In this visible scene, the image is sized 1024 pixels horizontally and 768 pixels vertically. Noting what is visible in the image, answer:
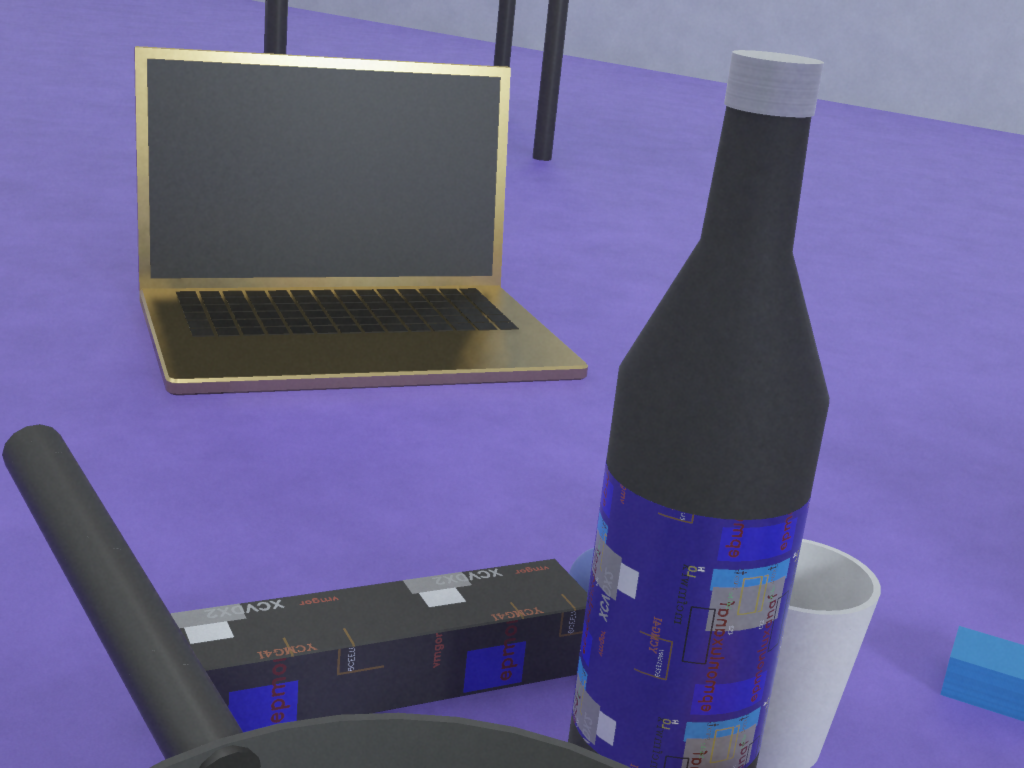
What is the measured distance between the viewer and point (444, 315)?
3.491 ft

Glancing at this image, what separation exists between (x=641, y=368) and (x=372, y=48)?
2572 millimetres

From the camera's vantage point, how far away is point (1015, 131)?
2594mm

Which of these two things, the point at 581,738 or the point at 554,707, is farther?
the point at 554,707

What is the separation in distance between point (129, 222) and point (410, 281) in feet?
1.121

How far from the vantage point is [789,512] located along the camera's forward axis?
446 mm

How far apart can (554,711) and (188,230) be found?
622 mm

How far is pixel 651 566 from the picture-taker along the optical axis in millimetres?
450

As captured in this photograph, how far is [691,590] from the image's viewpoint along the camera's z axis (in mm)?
447

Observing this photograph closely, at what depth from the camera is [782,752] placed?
545 mm

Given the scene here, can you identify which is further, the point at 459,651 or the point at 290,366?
the point at 290,366

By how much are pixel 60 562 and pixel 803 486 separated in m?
0.254

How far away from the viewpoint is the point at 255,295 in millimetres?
1063

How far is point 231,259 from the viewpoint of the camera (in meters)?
1.073

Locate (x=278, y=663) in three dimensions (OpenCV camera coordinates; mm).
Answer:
(-97, 117, 531)

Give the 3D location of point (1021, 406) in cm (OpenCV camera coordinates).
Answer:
(41.2, 1.8, 103.0)

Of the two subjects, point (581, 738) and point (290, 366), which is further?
point (290, 366)
